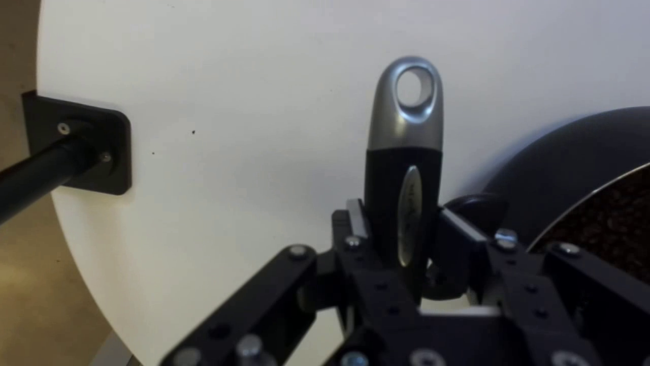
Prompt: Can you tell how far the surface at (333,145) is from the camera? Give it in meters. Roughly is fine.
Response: 0.31

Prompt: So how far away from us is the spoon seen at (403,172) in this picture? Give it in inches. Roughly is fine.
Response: 6

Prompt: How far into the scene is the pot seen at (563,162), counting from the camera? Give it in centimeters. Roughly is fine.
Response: 25

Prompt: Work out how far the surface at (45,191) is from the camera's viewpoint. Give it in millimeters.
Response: 270

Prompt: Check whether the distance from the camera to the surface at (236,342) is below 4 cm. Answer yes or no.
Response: no

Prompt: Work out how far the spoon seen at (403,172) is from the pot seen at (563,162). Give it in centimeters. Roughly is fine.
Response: 17

